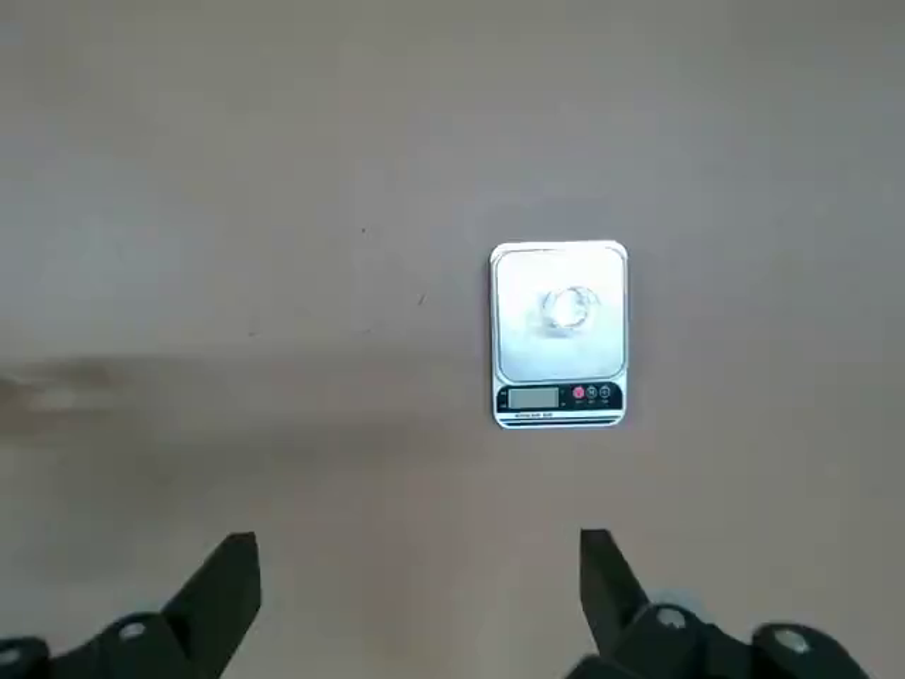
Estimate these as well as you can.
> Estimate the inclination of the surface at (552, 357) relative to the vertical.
86 deg.
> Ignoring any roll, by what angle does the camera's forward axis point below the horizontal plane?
84 deg.
